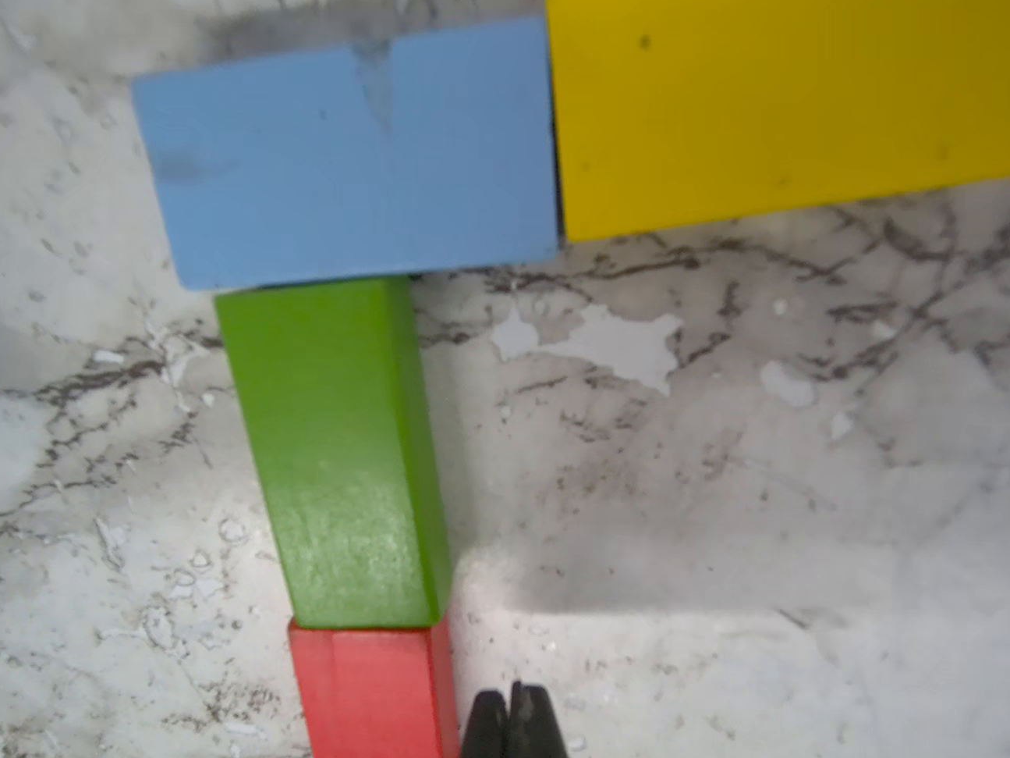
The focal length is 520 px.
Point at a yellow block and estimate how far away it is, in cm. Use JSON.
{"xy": [796, 98], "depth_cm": 6.6}
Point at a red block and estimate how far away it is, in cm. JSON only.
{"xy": [373, 739], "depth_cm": 11.0}
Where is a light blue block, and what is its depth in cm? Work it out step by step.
Position in the image: (346, 154)
Edge pixels: (158, 198), (552, 133)
Span in the image = sqrt((552 - 158)^2 + (198 - 133)^2) = 399 px
Real span ≈ 6.0 cm
Depth = focal length * real span / span in the image = 520 * 6.0 / 399 = 7.8 cm
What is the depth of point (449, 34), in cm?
6.9
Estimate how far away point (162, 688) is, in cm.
13.3
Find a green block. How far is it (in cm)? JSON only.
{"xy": [340, 453], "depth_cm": 9.0}
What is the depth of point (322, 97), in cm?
7.3
